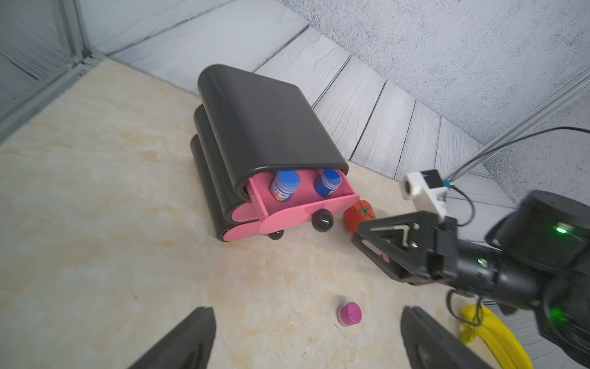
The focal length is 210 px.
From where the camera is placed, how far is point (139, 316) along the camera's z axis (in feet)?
0.819

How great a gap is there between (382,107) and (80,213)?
2.273 ft

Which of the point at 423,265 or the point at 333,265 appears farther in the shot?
the point at 333,265

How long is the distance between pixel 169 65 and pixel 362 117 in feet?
1.704

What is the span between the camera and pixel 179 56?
1.528 feet

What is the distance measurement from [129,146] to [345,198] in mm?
378

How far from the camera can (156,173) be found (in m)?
0.355

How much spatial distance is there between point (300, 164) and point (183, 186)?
23.3 centimetres

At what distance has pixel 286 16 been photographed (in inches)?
17.19

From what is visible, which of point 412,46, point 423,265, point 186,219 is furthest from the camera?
point 412,46

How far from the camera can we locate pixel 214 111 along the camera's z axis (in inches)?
10.78

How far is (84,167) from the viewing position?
307 mm

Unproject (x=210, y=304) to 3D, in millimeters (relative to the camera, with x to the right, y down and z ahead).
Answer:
(-128, 148, 292)

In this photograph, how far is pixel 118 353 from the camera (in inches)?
8.91

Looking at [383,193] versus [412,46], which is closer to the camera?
[412,46]

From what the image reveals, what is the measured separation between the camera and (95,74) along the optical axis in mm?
405

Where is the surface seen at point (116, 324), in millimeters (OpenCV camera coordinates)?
(-213, 142, 237)
